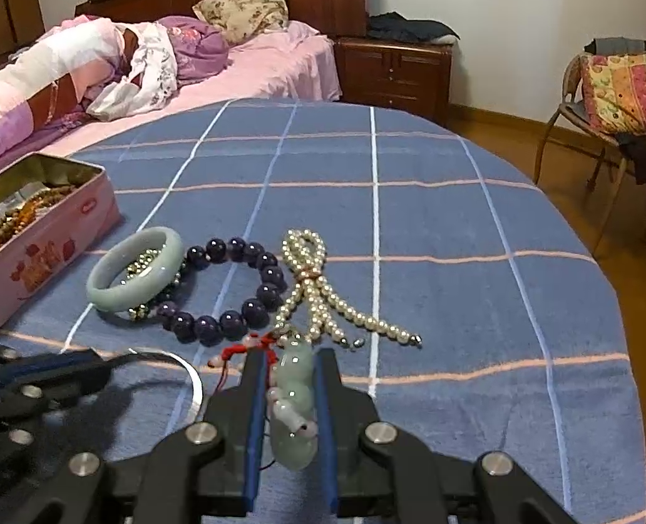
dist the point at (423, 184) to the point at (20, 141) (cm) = 105.5
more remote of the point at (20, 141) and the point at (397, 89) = point at (397, 89)
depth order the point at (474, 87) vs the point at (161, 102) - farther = point at (474, 87)
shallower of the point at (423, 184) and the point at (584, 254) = point at (584, 254)
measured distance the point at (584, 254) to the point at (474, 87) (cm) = 193.9
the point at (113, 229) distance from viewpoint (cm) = 28.7
